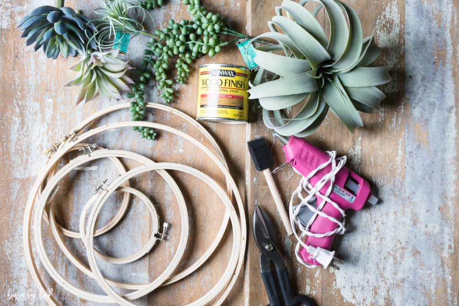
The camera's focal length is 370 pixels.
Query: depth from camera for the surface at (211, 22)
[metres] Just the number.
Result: 0.486
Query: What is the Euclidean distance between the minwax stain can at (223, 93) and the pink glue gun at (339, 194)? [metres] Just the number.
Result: 0.196
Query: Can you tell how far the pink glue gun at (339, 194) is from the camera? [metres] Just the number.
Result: 0.471
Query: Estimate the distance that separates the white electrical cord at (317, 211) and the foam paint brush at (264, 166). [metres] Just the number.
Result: 0.090
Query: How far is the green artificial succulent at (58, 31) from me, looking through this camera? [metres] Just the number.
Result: 0.465
